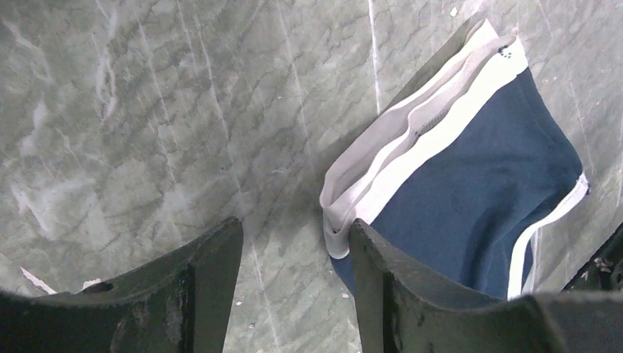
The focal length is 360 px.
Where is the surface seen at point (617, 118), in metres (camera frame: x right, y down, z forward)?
(0.229, -0.043, 0.265)

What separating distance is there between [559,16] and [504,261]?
0.492ft

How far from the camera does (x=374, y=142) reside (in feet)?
0.540

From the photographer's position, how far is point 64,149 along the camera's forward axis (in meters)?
0.118

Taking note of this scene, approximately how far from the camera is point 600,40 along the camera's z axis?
0.763 feet

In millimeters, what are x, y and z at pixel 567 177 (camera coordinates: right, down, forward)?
(152, 1, 210)

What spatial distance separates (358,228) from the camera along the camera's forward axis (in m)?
0.126

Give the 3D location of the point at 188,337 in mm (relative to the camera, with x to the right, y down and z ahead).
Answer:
(-30, 40, 86)

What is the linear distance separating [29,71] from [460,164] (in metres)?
0.188

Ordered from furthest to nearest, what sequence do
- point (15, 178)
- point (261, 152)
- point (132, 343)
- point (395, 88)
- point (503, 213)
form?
point (503, 213) > point (395, 88) > point (261, 152) > point (15, 178) > point (132, 343)

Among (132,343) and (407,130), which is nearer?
(132,343)

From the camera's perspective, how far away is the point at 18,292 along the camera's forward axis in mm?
122

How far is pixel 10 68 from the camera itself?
0.351 feet

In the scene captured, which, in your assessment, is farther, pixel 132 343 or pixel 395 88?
pixel 395 88

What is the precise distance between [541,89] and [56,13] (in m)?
0.246

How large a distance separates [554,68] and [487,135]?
0.077 metres

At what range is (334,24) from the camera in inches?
5.90

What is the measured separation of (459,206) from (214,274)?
0.470ft

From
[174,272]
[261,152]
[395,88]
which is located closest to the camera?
[174,272]

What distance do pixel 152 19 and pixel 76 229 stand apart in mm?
79

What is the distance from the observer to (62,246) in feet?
0.409

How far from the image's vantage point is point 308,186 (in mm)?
163

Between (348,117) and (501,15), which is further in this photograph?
(501,15)
